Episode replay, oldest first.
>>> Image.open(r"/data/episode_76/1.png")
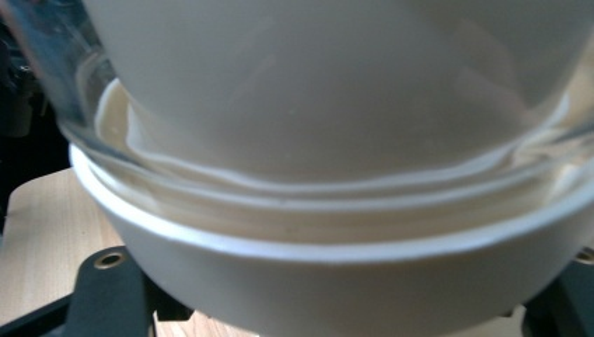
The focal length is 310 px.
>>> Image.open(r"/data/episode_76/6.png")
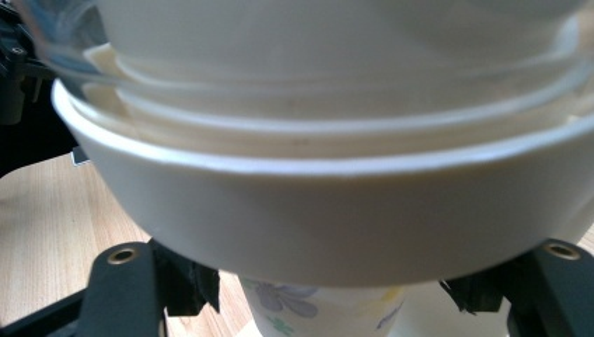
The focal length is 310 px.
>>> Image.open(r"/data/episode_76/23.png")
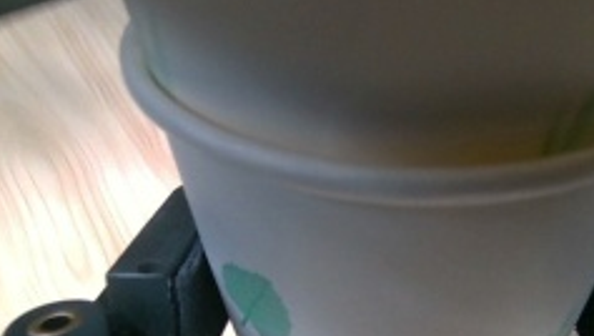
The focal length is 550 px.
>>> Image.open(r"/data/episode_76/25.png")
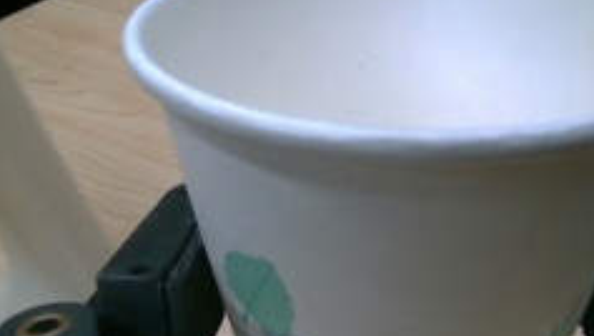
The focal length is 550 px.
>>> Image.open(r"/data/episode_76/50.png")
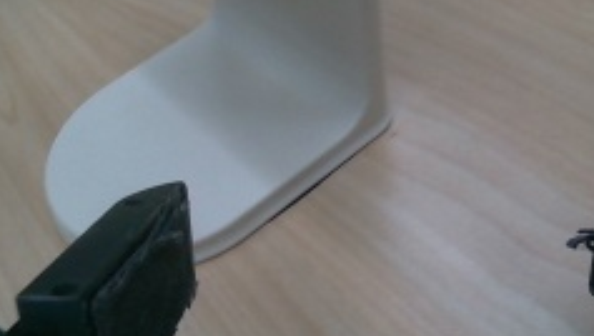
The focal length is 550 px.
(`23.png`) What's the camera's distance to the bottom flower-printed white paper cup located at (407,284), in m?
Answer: 0.052
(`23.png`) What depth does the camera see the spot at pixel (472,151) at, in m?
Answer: 0.047
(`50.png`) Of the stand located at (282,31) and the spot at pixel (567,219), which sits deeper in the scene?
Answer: stand located at (282,31)
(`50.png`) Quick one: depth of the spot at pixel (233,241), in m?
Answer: 0.196
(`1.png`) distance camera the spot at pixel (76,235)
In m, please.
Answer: 0.295
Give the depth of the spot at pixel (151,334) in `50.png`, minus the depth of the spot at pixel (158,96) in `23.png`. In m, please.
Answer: 0.027
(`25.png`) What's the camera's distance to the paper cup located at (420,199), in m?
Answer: 0.044
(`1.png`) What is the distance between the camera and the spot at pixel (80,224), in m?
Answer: 0.308
